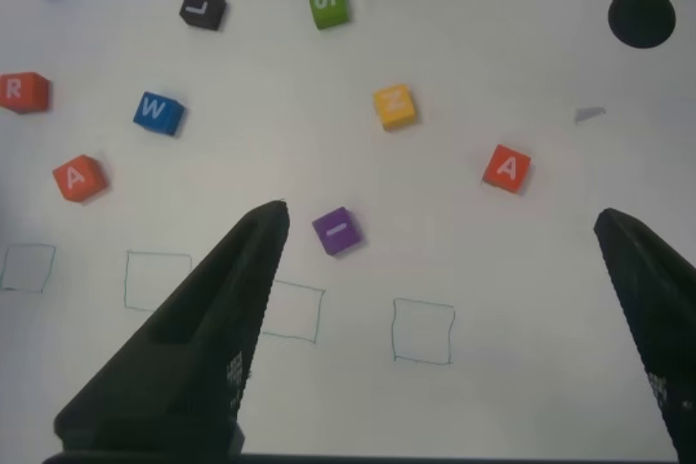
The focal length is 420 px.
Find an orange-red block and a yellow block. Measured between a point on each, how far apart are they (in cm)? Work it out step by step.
Orange-red block: at (508, 166), depth ≈ 34.3 cm
Yellow block: at (393, 101), depth ≈ 35.2 cm
Gap in the image plane ≈ 11.0 cm
Depth gap = 35.2 - 34.3 = 0.9 cm
Total distance = √(gap in the image plane² + depth gap²) = √(11.0² + 0.9²) = 11.0 cm
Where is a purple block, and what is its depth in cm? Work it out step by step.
Pixel: (337, 231)
Edge pixels: (329, 214), (345, 248)
Span in pixels = √((345 - 329)² + (248 - 214)²) = 38 px
Real span ≈ 3.0 cm
Distance = focal length × real span / span in pixels = 420 × 3.0 / 38 = 33.2 cm
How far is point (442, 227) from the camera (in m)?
0.354
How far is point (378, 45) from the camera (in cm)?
37.6
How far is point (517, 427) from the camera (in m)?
0.332
